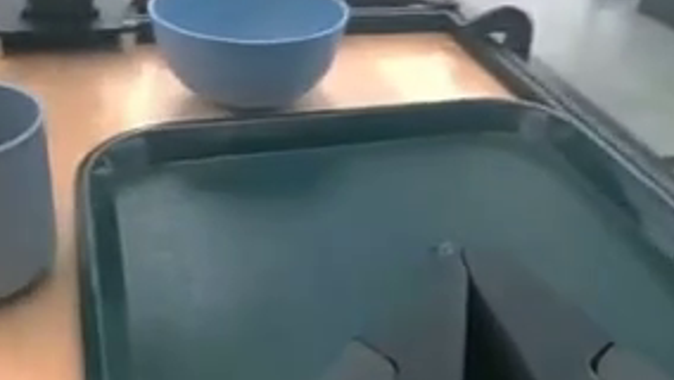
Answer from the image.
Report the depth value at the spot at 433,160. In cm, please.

54.6 cm.

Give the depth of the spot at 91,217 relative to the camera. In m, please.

0.427 m.

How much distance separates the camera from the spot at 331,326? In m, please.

0.393 m.

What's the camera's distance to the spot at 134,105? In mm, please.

592 mm.

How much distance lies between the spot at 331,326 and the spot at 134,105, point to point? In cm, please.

28.3 cm.

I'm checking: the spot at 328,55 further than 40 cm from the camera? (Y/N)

Y.

